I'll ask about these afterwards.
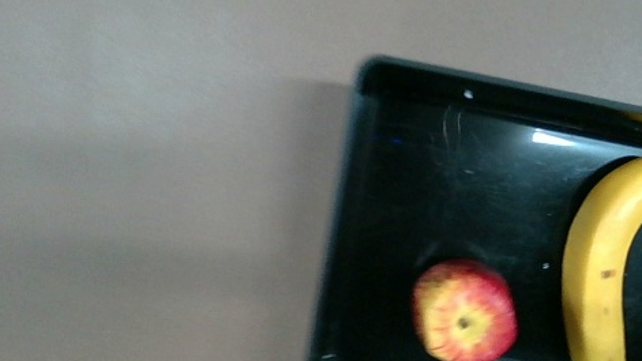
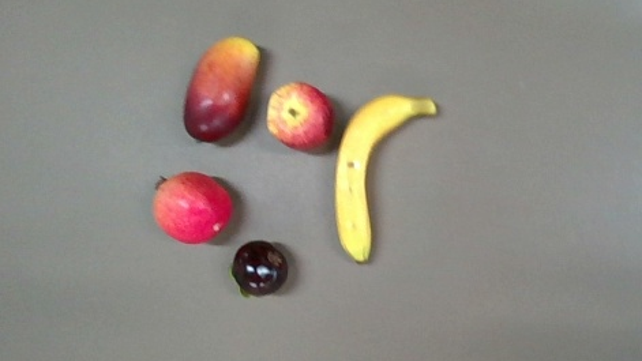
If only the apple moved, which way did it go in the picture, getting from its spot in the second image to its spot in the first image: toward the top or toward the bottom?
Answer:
toward the bottom
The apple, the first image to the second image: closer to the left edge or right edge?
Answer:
left edge
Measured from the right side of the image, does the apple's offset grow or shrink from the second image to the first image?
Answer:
shrink
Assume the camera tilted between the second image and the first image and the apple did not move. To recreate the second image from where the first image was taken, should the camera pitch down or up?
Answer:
down
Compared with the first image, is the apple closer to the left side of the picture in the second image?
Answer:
yes
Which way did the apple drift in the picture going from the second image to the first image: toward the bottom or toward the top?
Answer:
toward the bottom
